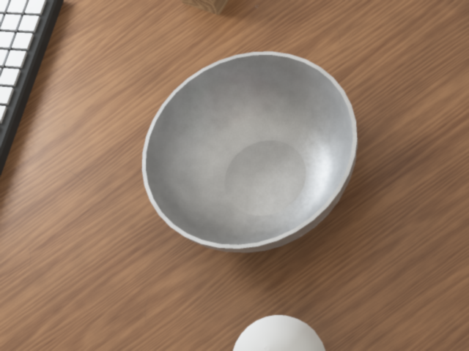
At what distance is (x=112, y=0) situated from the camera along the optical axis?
3.286 ft

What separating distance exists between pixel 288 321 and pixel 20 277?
0.256 meters

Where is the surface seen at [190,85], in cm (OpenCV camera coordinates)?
(-3.5, -7.1, 86.7)

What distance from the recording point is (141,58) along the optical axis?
962 mm

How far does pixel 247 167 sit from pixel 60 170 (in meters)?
0.168

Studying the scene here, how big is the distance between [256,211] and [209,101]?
0.327ft

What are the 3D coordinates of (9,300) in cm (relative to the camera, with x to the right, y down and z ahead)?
(-18.3, 10.2, 88.8)

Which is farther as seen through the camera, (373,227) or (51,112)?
(51,112)

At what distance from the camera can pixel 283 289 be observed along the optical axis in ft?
2.705

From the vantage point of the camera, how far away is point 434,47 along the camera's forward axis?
0.883 meters

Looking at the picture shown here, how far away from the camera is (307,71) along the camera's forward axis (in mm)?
848

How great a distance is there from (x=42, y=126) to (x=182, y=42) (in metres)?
0.142

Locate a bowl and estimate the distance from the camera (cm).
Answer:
(250, 152), 88.2 cm

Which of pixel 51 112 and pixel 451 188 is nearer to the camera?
pixel 451 188

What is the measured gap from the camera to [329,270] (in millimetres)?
821

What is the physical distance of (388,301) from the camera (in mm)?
797

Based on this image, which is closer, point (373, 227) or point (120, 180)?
point (373, 227)

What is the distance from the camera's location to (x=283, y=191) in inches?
33.75
